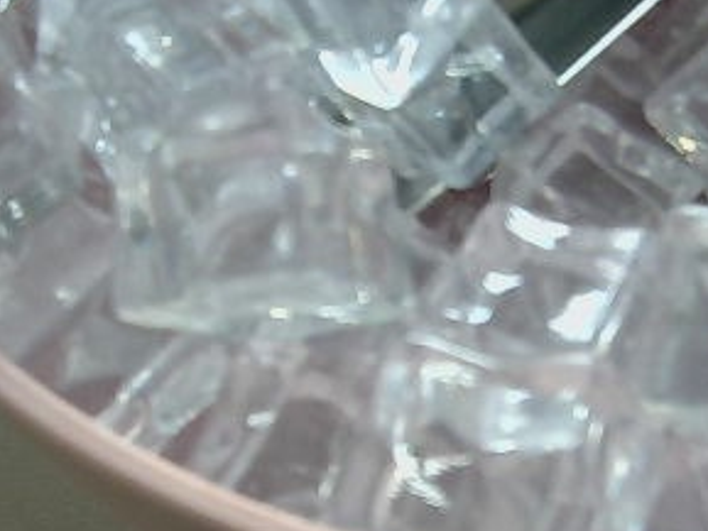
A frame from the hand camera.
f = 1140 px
(1) What is the depth value of the spot at (180, 458), in mm?
Solution: 119 millimetres
(2) From this vantage point, how far off is the spot at (143, 493), in mm?
Solution: 89 millimetres
(3) From this vantage point, how far off is the spot at (20, 184), in mm?
Solution: 119 millimetres
(4) Roughly how far is the spot at (633, 390) from the spot at (180, 458) in the actual scene, in mm?
Solution: 50 millimetres
(5) Hey, which is nearer the camera, the spot at (647, 427) or the spot at (655, 245)?
Solution: The spot at (647, 427)
